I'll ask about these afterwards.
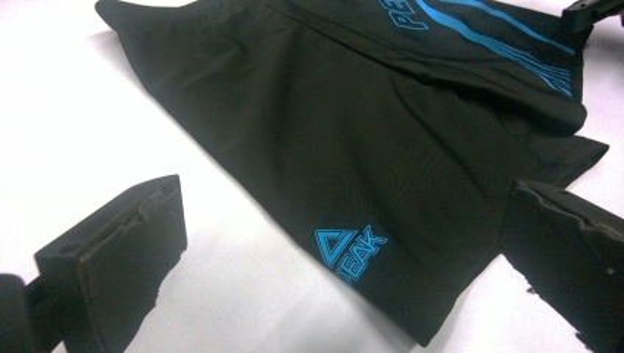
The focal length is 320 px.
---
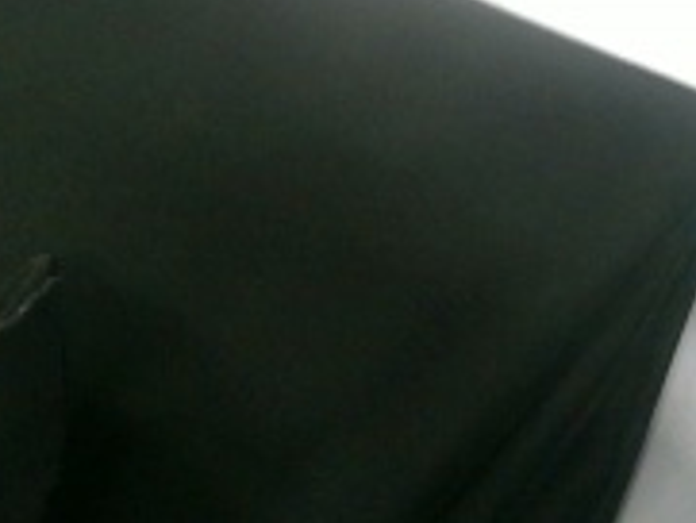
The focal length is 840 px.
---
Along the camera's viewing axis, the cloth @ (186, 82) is 13.8 cm out.
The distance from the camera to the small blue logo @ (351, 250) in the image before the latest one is 15.8 cm.
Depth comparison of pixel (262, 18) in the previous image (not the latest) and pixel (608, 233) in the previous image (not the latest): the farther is pixel (262, 18) in the previous image (not the latest).
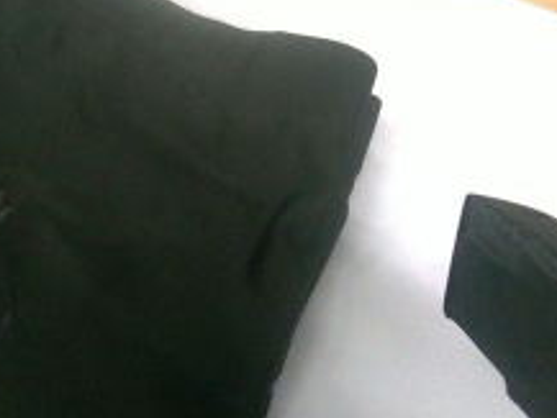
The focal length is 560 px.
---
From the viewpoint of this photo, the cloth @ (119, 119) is 17.8 cm away.
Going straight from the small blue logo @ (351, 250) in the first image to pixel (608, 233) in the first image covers 10.8 cm.
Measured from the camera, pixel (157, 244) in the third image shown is 16.0 cm away.
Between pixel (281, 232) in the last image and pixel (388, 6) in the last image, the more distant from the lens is pixel (388, 6) in the last image.
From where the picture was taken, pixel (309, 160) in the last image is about 18.0 cm away.
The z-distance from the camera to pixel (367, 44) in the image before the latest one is 13.8 cm.
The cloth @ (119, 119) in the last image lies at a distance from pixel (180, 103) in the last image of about 2.1 cm.
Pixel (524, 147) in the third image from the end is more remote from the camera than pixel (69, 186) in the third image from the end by 5.3 cm.
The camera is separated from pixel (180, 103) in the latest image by 18.4 cm.
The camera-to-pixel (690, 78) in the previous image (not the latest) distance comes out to 13.0 cm.
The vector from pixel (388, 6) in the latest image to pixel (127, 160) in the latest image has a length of 13.5 cm.
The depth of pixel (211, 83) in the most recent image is 18.8 cm.
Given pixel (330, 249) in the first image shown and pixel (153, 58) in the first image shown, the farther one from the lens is pixel (153, 58) in the first image shown.
